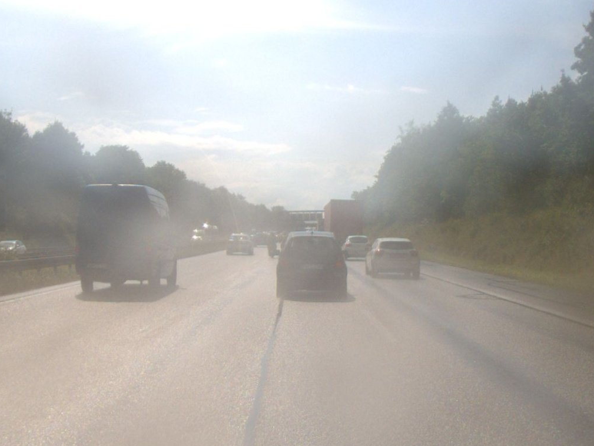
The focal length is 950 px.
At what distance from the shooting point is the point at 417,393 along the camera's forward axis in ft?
29.5

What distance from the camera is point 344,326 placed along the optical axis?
15868mm

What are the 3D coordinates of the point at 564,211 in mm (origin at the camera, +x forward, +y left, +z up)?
(51845, -14656, 629)

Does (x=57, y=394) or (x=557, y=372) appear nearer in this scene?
(x=57, y=394)

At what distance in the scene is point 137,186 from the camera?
23.1 m

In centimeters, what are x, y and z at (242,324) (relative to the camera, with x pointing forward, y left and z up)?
(1597, 91, -162)

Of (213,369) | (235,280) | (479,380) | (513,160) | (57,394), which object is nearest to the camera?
(57,394)

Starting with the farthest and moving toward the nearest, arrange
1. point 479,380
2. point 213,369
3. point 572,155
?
point 572,155 → point 213,369 → point 479,380

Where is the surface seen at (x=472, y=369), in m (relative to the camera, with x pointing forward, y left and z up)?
(10.60, -1.97, -1.57)

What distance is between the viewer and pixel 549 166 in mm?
63791

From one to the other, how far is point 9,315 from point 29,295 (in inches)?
223

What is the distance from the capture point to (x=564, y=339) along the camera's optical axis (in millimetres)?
13881

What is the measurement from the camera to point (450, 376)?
33.7 ft

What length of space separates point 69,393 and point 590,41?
44.9m

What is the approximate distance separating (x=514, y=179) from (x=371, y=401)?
190ft

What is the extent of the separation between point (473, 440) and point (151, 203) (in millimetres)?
17164

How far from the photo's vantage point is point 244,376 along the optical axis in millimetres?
10098

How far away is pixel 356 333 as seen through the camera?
574 inches

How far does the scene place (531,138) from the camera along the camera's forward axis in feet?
208

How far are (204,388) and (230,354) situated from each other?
8.05 ft

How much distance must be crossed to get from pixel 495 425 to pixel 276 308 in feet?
39.1

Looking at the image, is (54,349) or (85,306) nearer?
(54,349)

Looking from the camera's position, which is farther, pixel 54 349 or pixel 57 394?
pixel 54 349
